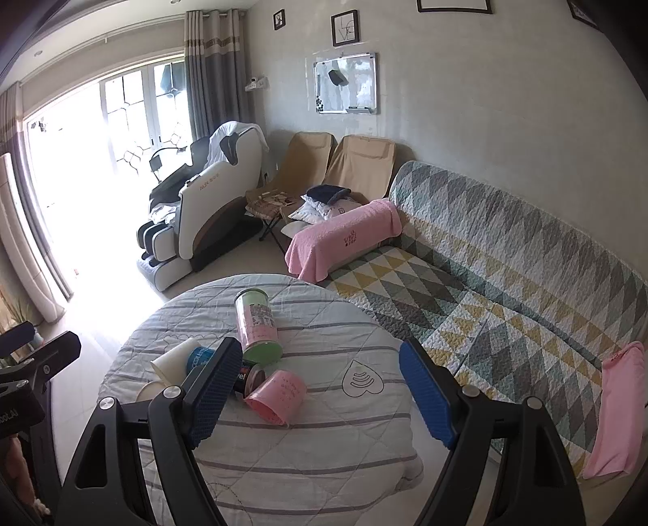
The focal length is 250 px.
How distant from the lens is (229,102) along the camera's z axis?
2063 millimetres

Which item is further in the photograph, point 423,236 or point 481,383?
point 423,236

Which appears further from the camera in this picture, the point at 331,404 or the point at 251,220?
the point at 251,220

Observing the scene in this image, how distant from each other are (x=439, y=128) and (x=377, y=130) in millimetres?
432

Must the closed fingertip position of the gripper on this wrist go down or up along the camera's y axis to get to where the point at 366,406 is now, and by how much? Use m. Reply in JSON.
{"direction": "down", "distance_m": 0.149}

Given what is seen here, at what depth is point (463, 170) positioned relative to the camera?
3.471 feet

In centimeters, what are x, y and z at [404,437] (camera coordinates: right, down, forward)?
(11.9, 22.5, 28.3)

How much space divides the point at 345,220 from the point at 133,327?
1591 millimetres

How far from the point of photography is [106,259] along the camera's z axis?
203.1cm

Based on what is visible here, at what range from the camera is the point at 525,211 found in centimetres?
79.0

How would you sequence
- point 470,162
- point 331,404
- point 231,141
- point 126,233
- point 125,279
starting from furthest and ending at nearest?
point 126,233
point 125,279
point 231,141
point 470,162
point 331,404

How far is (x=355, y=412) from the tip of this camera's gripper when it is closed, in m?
0.247

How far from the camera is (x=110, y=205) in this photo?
6.174 ft

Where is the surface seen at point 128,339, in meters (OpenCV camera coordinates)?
(-0.421, 0.138, 0.422)

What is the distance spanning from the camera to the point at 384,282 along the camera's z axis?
1055mm

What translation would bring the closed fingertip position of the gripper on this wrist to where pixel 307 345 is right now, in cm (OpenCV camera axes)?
(-2.1, 8.1, 28.9)

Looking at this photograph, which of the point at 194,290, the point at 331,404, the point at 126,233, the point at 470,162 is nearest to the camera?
the point at 331,404

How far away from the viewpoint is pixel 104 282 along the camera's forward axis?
1.792 meters

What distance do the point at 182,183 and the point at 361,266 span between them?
1780mm

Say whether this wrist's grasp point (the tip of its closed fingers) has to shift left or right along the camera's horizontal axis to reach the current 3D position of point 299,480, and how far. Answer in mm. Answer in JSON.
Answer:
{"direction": "left", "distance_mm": 27}

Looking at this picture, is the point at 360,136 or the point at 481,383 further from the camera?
the point at 360,136

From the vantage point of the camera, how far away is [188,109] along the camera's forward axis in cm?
179.6

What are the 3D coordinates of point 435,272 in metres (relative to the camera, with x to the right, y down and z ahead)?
(0.562, -0.025, 1.118)

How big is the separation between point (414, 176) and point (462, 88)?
576 millimetres

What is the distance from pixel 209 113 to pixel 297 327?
2545mm

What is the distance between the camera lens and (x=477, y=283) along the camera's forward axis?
99.4cm

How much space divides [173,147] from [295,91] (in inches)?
47.01
